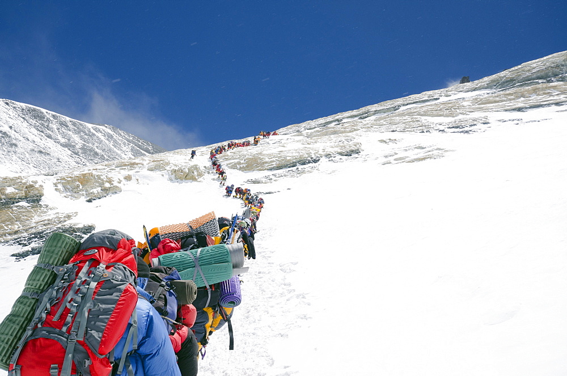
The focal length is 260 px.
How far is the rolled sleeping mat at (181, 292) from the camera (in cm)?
302.7
